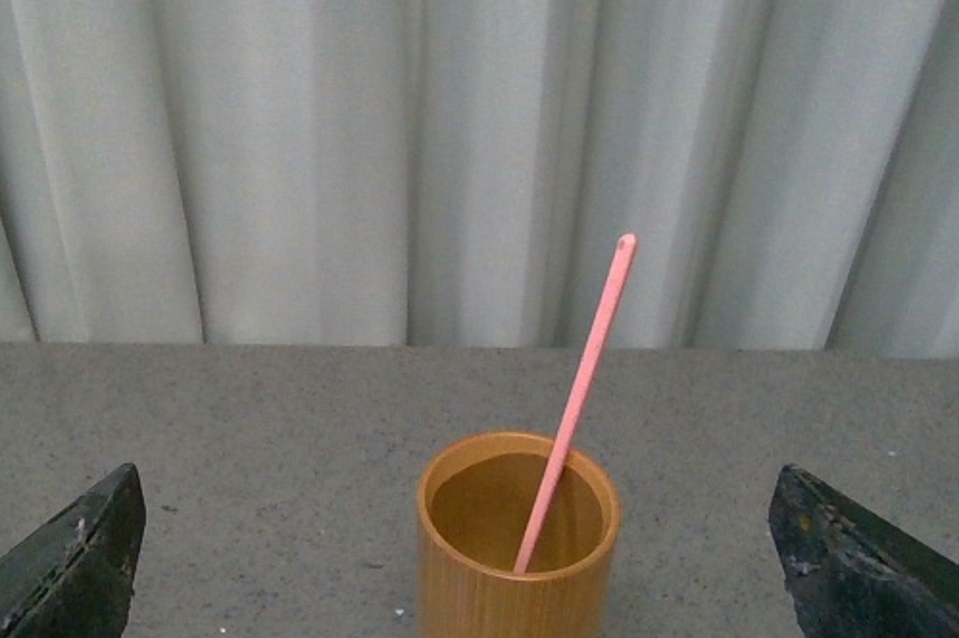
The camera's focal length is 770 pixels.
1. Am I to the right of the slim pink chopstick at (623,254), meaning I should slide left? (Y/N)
N
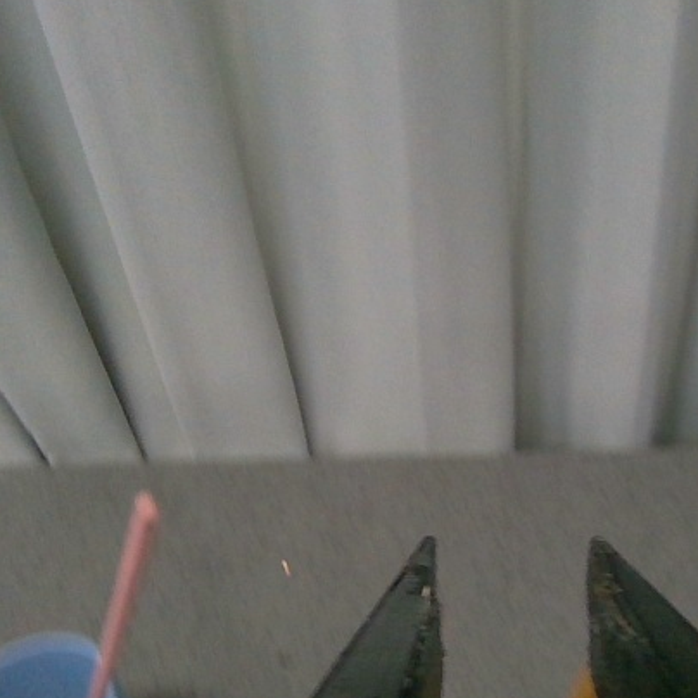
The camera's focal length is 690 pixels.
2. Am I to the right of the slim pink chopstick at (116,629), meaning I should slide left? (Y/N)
Y
